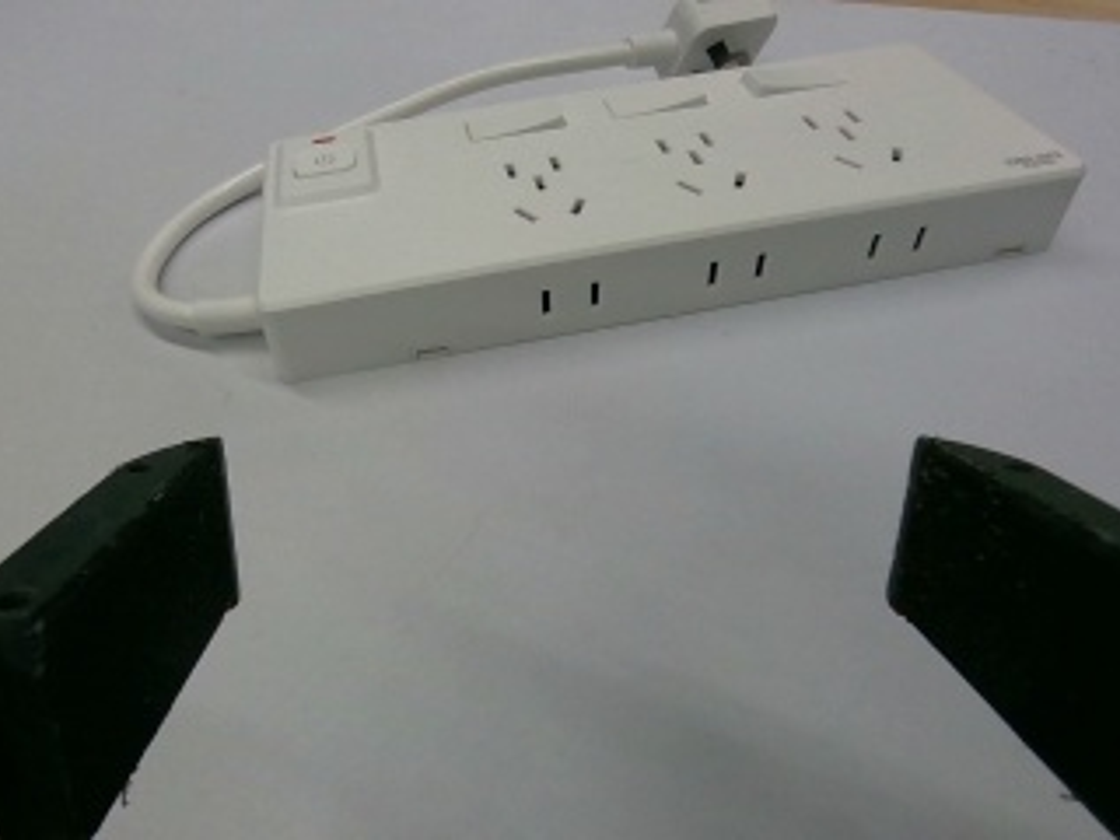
[INFO] depth reading for the white power strip: 19.6 centimeters
[INFO] physical length of the white power strip: 21.0 centimeters
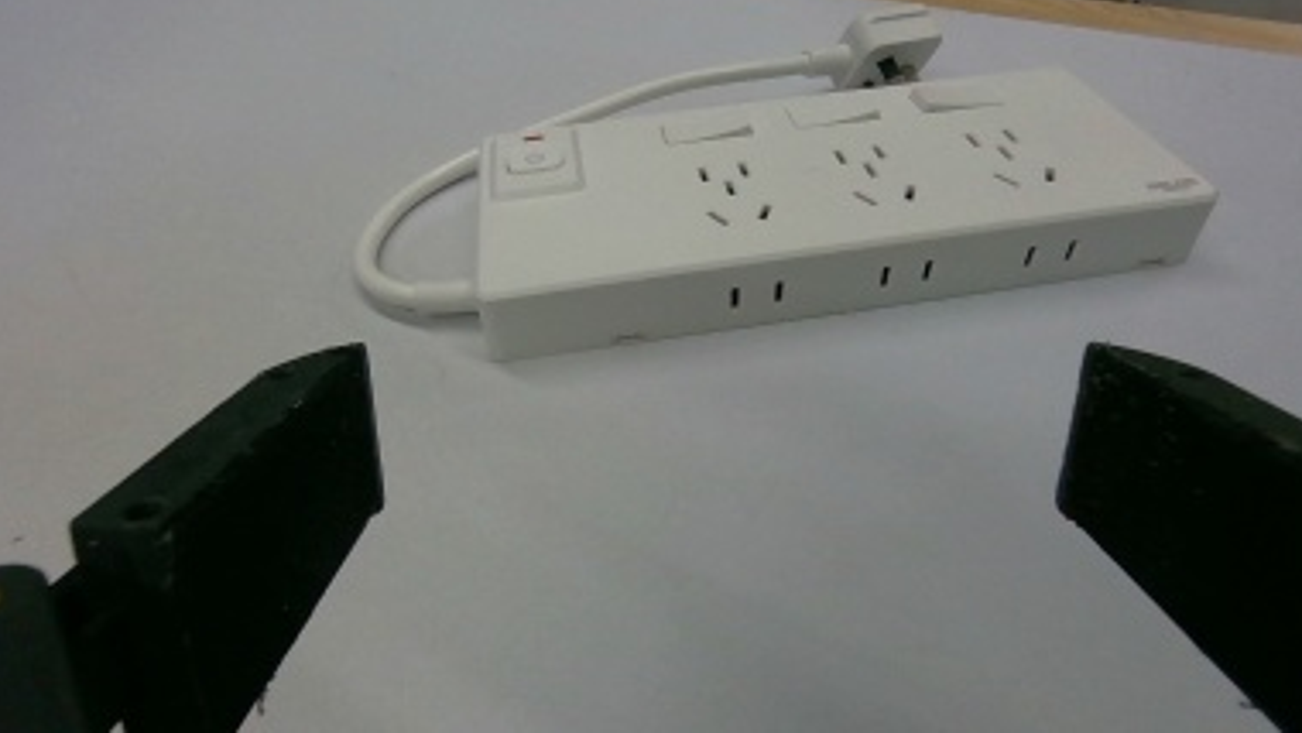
[INFO] depth reading for the plug at column 889, row 39: 28.1 centimeters
